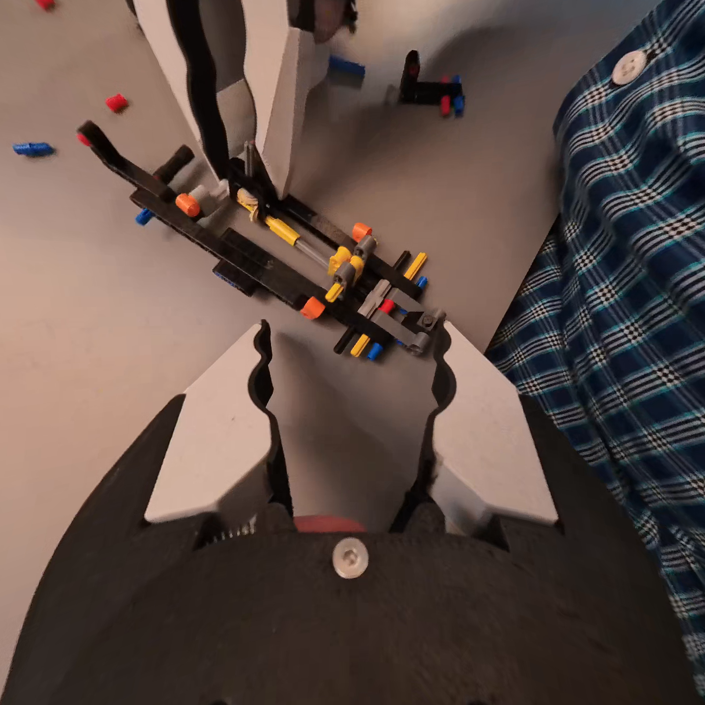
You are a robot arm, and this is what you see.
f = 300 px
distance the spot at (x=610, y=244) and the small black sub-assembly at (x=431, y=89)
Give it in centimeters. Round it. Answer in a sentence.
I'd say 14 cm.
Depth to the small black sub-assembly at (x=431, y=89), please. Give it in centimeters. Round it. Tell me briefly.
Maybe 18 cm.
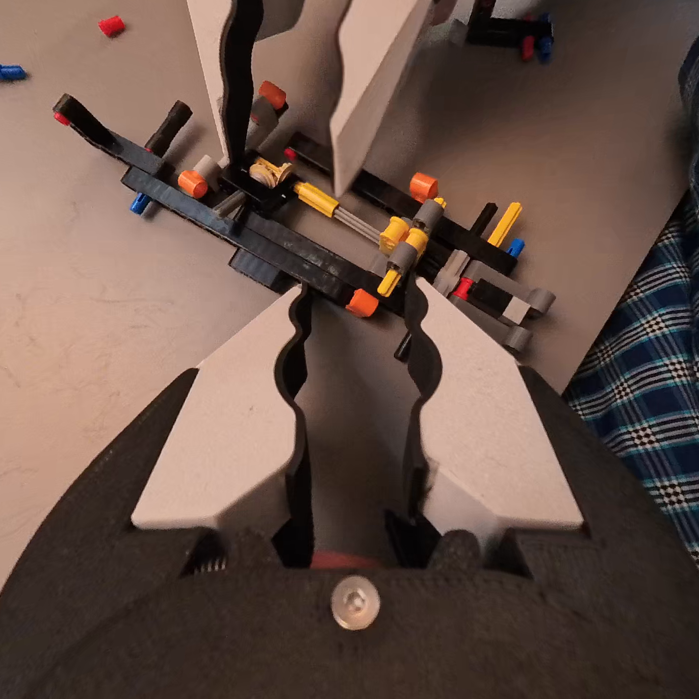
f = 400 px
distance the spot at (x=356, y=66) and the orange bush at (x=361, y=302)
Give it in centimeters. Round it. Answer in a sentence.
I'd say 7 cm.
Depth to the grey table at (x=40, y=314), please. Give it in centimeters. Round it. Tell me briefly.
Maybe 15 cm.
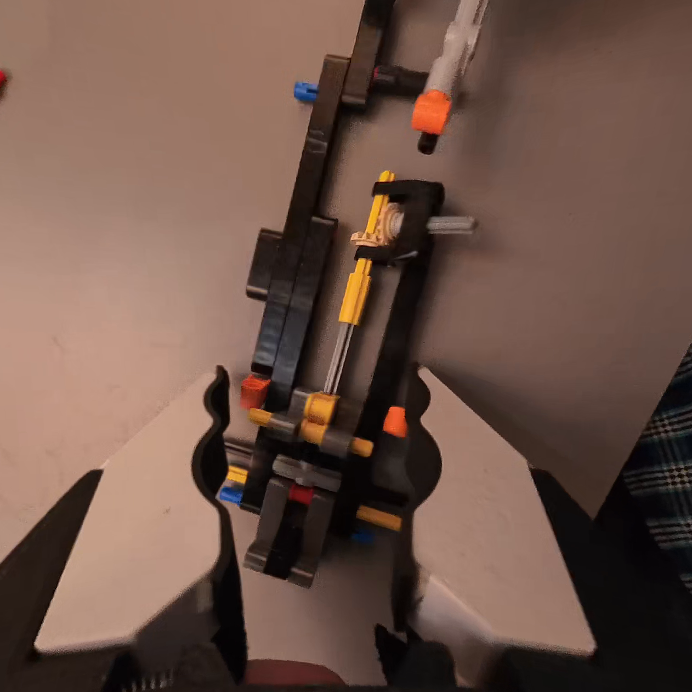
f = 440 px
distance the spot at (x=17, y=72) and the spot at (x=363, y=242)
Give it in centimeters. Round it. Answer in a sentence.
I'd say 14 cm.
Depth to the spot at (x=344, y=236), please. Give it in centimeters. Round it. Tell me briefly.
Maybe 16 cm.
